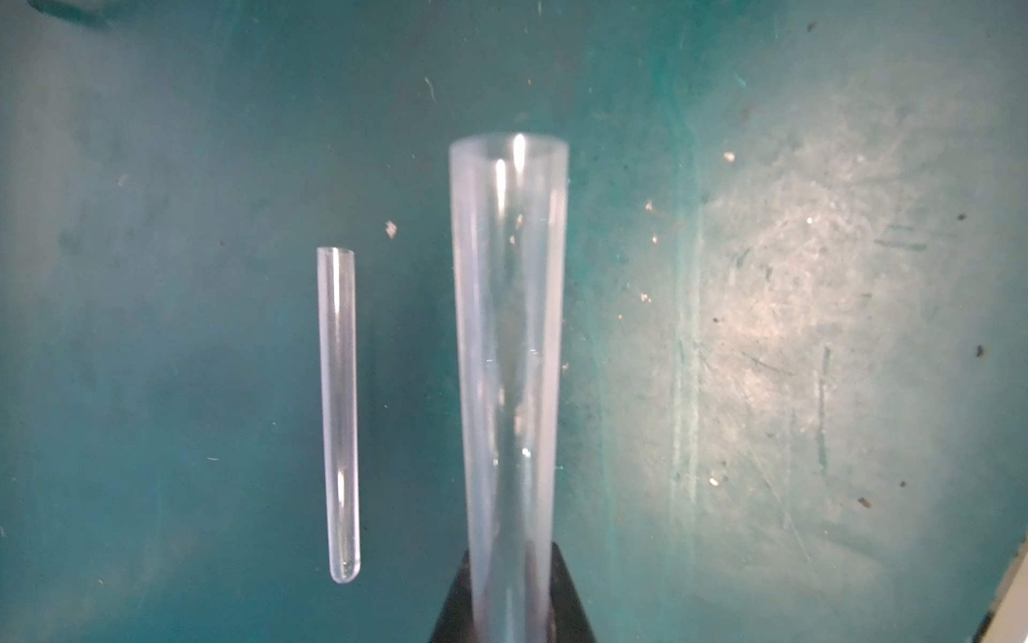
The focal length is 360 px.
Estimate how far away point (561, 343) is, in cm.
15.1
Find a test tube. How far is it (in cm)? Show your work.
Position in the image: (337, 324)
Edge pixels: (335, 248), (342, 583)
Apparent size = sqrt((342 - 335)**2 + (583 - 248)**2) = 335 px
Actual size ~ 15.7 cm
Distance = focal length * actual size / apparent size = 360 * 15.7 / 335 = 16.9 cm
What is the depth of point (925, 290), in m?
0.123
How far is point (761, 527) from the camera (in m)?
0.141
